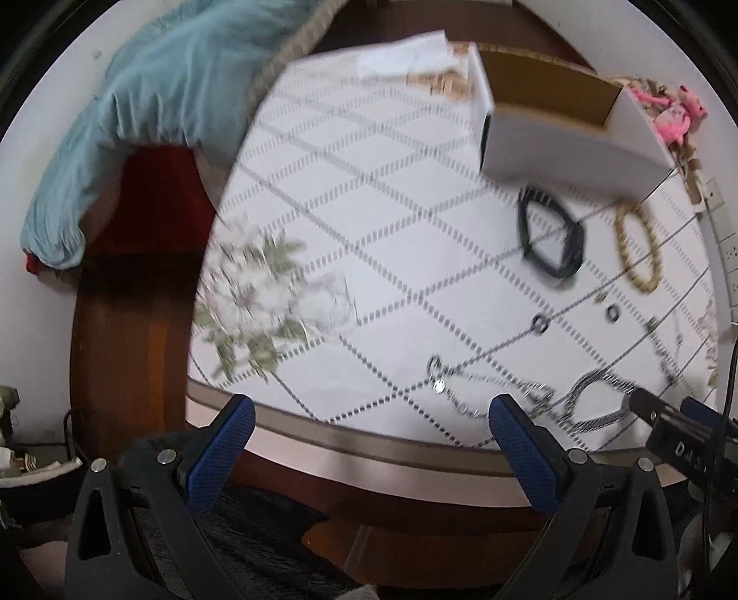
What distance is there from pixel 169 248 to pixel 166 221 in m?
0.144

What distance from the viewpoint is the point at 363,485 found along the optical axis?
7.11 inches

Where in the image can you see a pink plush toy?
(677, 116)

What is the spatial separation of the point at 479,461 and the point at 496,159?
8.98 inches

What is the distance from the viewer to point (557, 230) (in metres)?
0.187

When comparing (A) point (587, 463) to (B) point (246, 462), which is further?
(B) point (246, 462)

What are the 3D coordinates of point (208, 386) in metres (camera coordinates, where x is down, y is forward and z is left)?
(0.066, 0.221, 0.147)

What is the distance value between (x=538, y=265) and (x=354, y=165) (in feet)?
0.587

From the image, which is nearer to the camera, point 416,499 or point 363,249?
point 416,499

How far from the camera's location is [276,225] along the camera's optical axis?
237 mm

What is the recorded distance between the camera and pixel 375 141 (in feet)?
0.776

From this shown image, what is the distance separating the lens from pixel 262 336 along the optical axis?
8.61 inches

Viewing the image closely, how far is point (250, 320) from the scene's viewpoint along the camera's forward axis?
0.224 m

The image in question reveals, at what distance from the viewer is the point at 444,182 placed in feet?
0.702

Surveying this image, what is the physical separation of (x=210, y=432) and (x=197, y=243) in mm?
557

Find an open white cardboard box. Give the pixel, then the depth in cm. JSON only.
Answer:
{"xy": [557, 125], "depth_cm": 12.9}

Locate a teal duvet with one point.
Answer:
(151, 93)

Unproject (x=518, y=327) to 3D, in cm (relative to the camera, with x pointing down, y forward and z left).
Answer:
(1.0, 18.1, -10.4)

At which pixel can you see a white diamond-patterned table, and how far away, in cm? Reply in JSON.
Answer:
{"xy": [369, 240], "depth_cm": 21.6}

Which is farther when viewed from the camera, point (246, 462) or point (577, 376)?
point (246, 462)

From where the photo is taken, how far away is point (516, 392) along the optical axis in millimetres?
173
